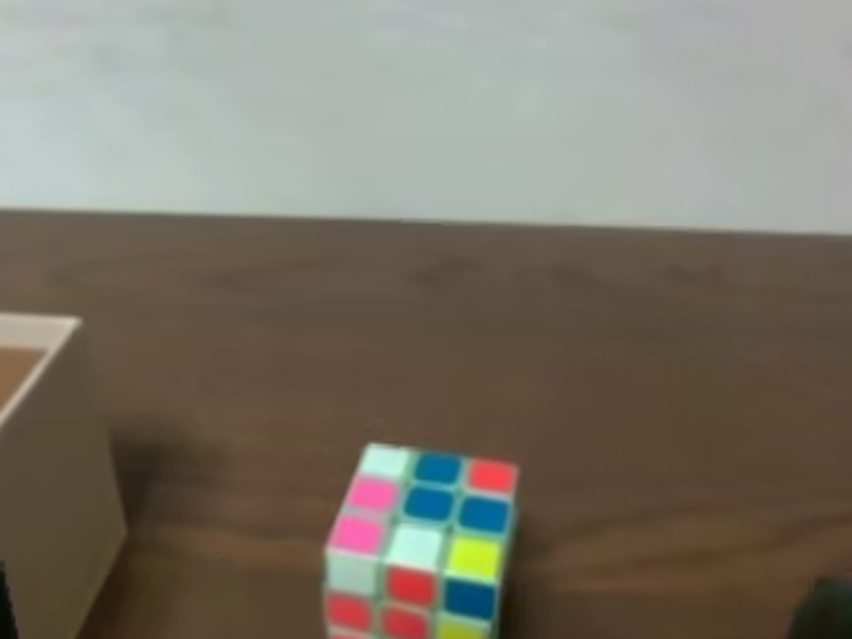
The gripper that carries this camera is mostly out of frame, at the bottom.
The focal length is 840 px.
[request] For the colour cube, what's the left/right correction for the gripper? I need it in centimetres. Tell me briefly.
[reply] 0.8 centimetres right or so.
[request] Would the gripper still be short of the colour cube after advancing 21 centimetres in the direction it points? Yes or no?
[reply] no
